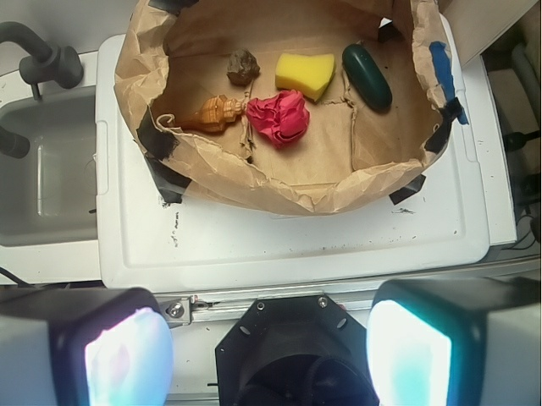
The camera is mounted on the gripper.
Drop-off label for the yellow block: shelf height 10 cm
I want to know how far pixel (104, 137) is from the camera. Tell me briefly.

0.31m.

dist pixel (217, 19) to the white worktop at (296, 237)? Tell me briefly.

It's about 0.24m.

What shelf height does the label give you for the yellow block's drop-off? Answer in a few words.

10 cm

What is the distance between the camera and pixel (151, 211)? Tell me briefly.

It's 0.30m away.

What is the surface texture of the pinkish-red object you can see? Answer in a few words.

Crumpled and creased

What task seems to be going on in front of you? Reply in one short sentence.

You seem to be picking up or placing small objects in an open paper bag.

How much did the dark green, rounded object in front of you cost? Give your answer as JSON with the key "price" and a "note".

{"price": null, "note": "The price can't be told from the photo."}

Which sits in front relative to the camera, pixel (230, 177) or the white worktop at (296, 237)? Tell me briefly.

The closer one is pixel (230, 177).

